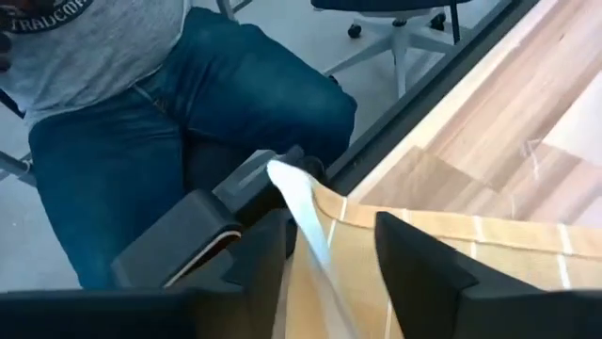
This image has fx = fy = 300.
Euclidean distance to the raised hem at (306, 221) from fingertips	1.4 cm
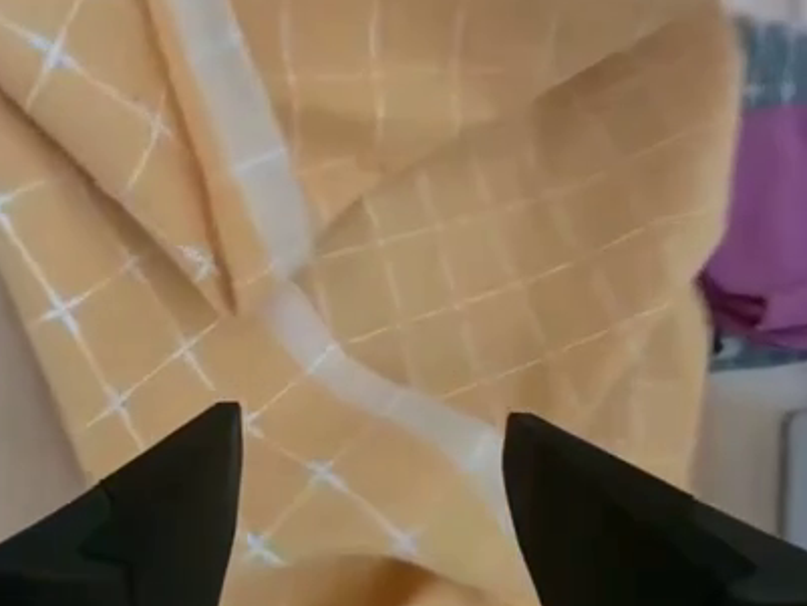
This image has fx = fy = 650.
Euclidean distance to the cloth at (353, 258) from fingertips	14.9 cm
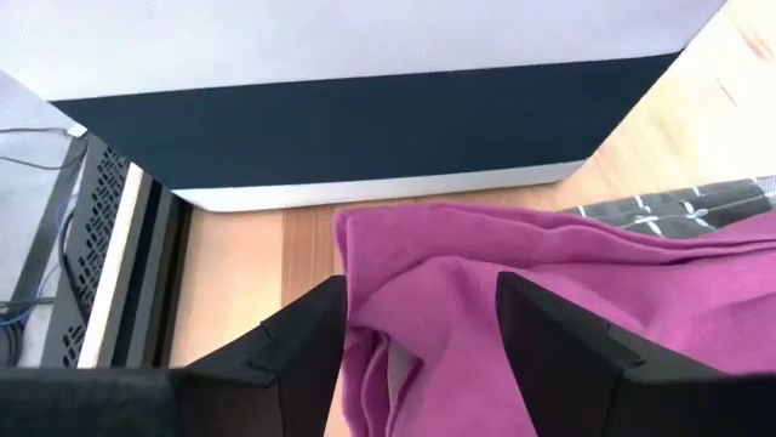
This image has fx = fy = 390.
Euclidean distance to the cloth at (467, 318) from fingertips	5.9 cm
